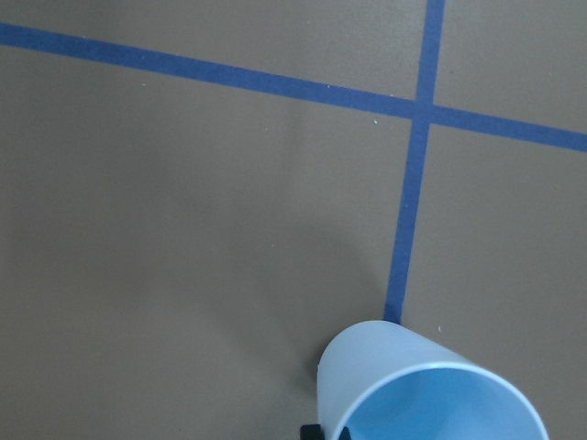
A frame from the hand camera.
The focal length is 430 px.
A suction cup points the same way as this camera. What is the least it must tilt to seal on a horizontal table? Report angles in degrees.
approx. 7°
